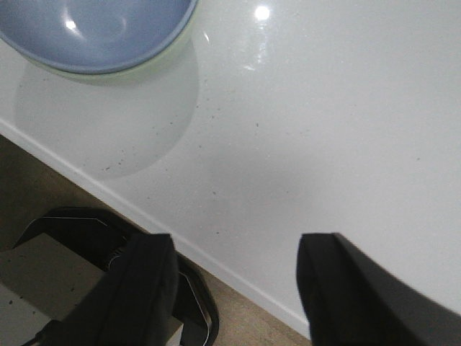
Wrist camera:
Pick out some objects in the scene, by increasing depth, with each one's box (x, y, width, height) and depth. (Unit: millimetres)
1. black and gray chair: [16, 208, 203, 138]; 86 mm
2. blue bowl: [0, 0, 198, 74]; 283 mm

